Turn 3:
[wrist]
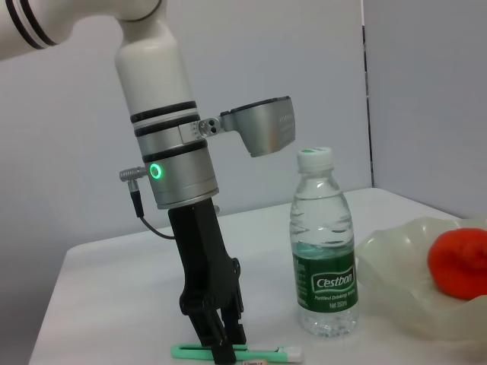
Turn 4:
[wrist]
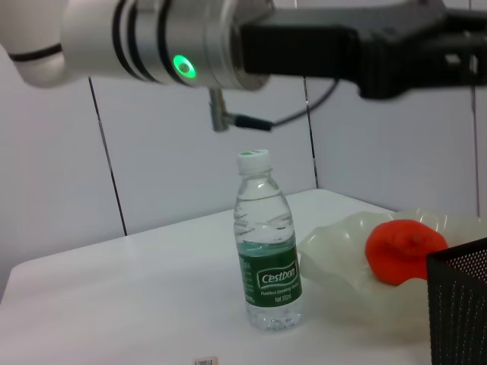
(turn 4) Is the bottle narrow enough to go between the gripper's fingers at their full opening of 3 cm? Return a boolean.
False

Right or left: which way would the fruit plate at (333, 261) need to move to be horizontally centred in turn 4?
Left

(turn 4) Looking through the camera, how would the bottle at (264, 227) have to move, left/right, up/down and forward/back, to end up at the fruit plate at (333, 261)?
8.6 cm right, 5.1 cm down and 10.9 cm forward

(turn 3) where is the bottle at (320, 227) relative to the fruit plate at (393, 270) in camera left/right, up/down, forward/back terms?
9.6 cm left, 5.7 cm up and 10.0 cm back

